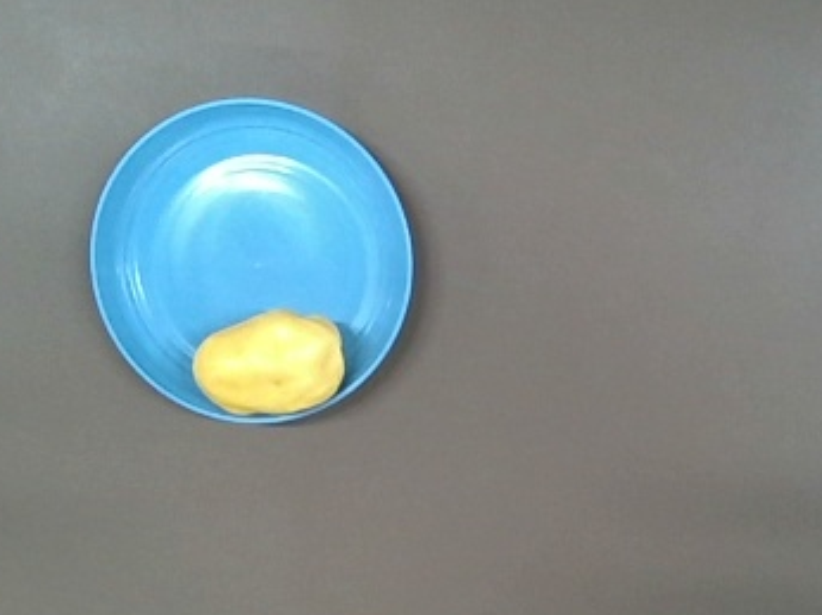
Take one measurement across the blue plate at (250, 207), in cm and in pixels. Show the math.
Physical span ≈ 19.9 cm
Opposite edges: (91, 261), (412, 261)
Span in pixels = 412 - 91 = 321 px
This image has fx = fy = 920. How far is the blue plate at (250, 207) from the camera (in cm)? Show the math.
Depth = focal length * physical span / span in pixels = 920 * 19.9 / 321 = 57.0 cm
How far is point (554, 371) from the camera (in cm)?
59.8
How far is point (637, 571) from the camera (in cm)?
61.5
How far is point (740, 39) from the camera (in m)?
0.568
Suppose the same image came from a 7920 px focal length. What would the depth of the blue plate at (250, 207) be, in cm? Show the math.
Depth = focal length * physical span / span in pixels = 7920 * 19.9 / 321 = 491.0 cm
